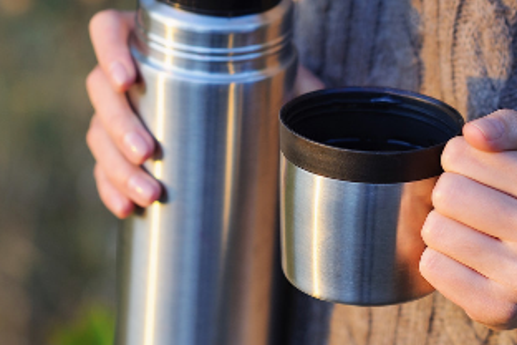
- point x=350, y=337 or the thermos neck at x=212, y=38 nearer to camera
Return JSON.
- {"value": "thermos neck at x=212, y=38"}
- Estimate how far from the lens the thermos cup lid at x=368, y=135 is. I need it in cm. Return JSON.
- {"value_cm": 58.0}
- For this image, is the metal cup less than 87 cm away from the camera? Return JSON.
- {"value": true}
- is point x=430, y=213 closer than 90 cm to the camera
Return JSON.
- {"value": true}
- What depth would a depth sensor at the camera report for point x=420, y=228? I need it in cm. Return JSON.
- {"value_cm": 54.6}
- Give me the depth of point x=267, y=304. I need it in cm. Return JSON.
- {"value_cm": 64.8}
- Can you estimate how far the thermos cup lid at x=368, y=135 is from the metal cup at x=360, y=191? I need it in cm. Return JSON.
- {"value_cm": 5.6}
